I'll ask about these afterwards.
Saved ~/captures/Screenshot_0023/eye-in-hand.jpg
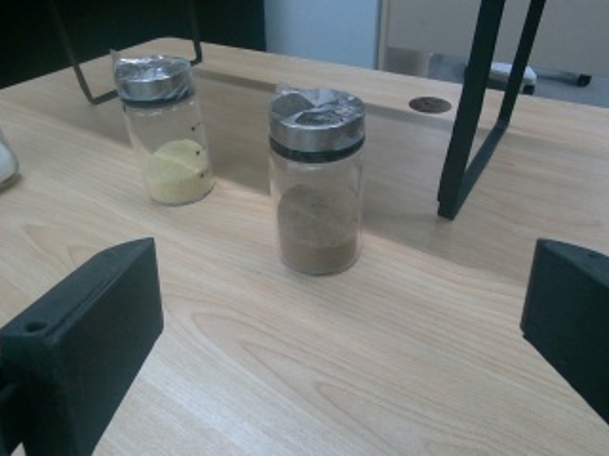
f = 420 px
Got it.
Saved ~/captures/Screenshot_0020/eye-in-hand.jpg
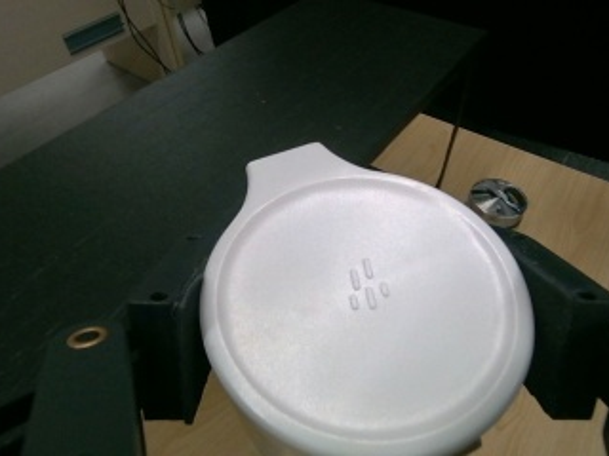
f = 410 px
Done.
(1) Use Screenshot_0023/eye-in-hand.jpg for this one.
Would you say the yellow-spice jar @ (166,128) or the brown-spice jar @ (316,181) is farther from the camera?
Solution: The farther one is the yellow-spice jar.
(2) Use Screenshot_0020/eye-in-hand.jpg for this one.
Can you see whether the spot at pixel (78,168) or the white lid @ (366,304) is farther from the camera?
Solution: The spot at pixel (78,168) is deeper.
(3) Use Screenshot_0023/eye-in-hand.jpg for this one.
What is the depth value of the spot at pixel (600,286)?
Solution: 0.075 m from the camera.
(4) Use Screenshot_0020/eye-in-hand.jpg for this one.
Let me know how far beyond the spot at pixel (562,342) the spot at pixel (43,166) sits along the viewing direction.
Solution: It's 0.188 m farther away.
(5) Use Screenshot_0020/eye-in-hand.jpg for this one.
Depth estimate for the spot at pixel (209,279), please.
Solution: It's roughly 0.086 m from the lens.
